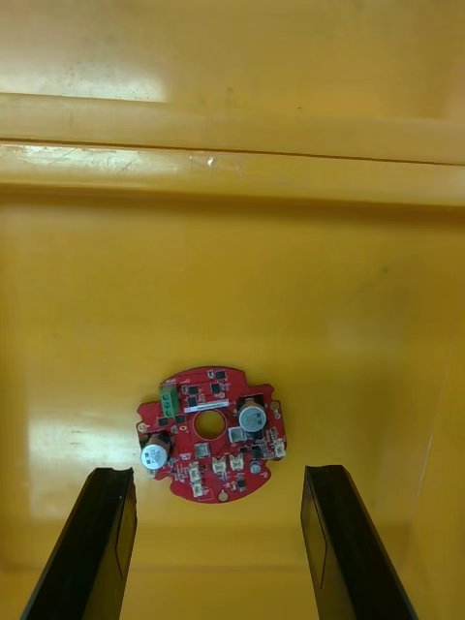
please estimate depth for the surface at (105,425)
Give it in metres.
0.25 m.

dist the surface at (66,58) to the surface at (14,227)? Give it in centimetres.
9 cm.

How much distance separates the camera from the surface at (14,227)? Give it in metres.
0.21 m.

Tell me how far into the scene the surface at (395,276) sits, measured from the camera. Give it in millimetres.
223 mm.

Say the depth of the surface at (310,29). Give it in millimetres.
188 mm.

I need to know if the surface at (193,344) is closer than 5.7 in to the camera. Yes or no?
No.

